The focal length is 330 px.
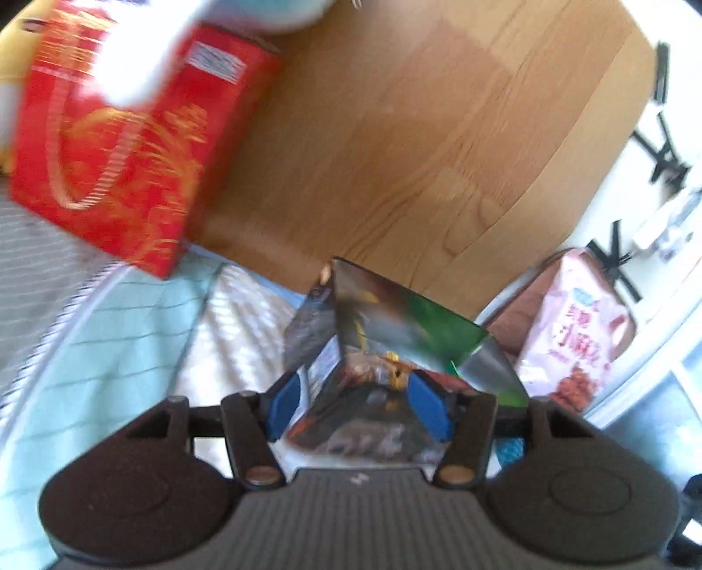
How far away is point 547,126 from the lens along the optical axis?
26.1 cm

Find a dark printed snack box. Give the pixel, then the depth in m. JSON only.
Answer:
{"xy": [386, 342], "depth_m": 0.204}

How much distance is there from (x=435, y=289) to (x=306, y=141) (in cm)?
23.8

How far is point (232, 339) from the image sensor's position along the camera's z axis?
0.234m

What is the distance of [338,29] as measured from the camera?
0.214 meters

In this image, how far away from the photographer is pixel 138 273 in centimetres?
22.1

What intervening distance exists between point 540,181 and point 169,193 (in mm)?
349

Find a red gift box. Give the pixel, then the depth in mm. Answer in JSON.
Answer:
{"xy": [119, 149], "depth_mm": 167}

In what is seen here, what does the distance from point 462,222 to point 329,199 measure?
5.65 inches

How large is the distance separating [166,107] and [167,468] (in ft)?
0.689

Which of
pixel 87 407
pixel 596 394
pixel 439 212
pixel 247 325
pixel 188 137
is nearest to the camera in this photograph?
pixel 87 407

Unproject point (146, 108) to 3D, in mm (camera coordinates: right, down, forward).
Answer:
(-141, -128, 155)

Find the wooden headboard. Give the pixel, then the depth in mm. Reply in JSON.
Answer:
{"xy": [417, 145], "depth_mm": 283}

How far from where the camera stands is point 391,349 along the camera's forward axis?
200mm

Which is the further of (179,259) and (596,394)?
(596,394)

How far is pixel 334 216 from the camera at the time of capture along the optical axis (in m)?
0.333

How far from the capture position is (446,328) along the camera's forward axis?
27.8cm

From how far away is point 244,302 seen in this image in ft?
0.879

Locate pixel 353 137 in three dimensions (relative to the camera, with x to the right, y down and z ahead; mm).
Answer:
(-5, -154, 279)

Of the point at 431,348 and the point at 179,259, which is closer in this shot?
the point at 431,348
